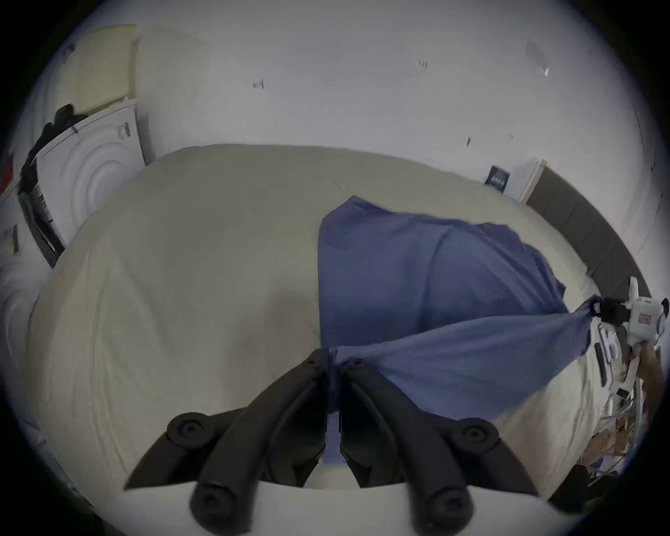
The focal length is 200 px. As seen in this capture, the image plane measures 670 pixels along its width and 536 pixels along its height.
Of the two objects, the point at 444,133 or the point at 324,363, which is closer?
the point at 324,363

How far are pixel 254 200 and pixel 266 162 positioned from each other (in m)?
0.238

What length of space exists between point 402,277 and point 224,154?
714mm

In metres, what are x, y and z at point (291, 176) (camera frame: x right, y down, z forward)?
(-0.109, -0.228, 0.446)

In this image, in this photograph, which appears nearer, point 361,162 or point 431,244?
point 431,244

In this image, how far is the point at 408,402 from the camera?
0.201ft

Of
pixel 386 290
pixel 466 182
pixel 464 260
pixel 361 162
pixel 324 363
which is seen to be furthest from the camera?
pixel 466 182

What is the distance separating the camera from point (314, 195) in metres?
0.383

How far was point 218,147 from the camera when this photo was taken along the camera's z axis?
634 millimetres

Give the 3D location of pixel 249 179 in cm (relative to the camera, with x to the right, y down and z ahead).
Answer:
(-20.6, -21.5, 41.6)

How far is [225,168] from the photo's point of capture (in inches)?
18.10

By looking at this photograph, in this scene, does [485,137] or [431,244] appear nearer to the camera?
[431,244]

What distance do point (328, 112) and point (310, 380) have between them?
2.897 ft

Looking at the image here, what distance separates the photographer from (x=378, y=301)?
0.707 ft

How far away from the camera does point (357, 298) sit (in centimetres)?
21.6

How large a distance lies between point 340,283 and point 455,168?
3.235ft

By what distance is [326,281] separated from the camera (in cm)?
23.4

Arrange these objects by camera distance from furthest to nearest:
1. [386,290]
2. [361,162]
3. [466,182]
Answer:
1. [466,182]
2. [361,162]
3. [386,290]

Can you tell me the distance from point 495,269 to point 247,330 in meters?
0.372

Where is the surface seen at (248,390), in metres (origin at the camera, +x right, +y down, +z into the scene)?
(-0.080, 0.112, 0.149)

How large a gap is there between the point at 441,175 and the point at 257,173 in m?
0.700

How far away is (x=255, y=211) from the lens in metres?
0.325

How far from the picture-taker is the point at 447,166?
801 millimetres
